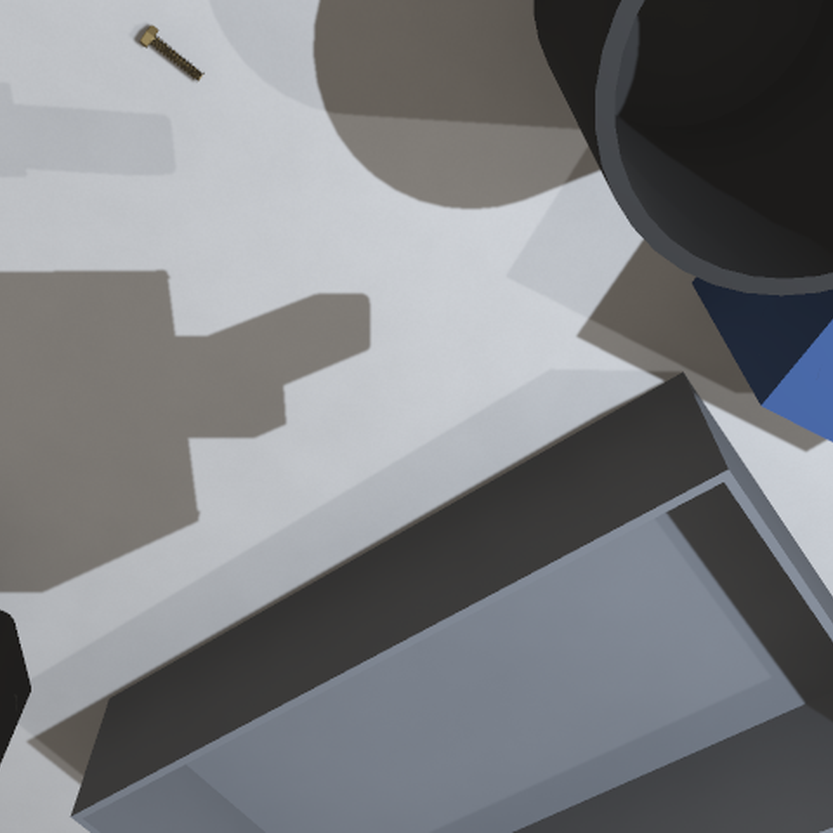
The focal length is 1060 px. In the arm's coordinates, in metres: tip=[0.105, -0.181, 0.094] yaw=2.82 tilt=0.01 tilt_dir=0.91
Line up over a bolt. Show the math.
Bolt: pixel (169, 52)
Where the gripper would land: (450, 178)
Gap right in the image ≈ -0.066 m
Gap up in the image ≈ 0.032 m
Image right, in the arm's axes = (cos(yaw), sin(yaw)) = (cos(2.82), sin(2.82)) = (-0.949, 0.316)
Image up, in the arm's axes = (-sin(yaw), cos(yaw)) = (-0.316, -0.949)
Move = gap right · image right + gap up · image up = -0.066 · (-0.949, 0.316) + 0.032 · (-0.316, -0.949) = (0.053, -0.051) m
New position = tip + move = (0.105, -0.181) + (0.053, -0.051) = (0.158, -0.232) m
Distance to move = √(0.053² + (-0.051)²) = 0.074 m
Lined up already (within 0.02 m)? 0.074 ≥ 0.02, so no
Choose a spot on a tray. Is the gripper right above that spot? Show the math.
Tray: pixel (540, 679)
Where the gripper would land: (450, 178)
Gap right in the image ≈ 0.030 m
Gap up in the image ≈ -0.167 m
Image right, in the arm's axes = (cos(yaw), sin(yaw)) = (cos(2.82), sin(2.82)) = (-0.949, 0.316)
Image up, in the arm's axes = (-sin(yaw), cos(yaw)) = (-0.316, -0.949)
Move = gap right · image right + gap up · image up = 0.030 · (-0.949, 0.316) + (-0.167) · (-0.316, -0.949) = (0.024, 0.168) m
New position = tip + move = (0.105, -0.181) + (0.024, 0.168) = (0.129, -0.013) m
Distance to move = √(0.024² + 0.168²) = 0.170 m
Lined up (within 0.02 m)? 0.170 ≥ 0.02, so no
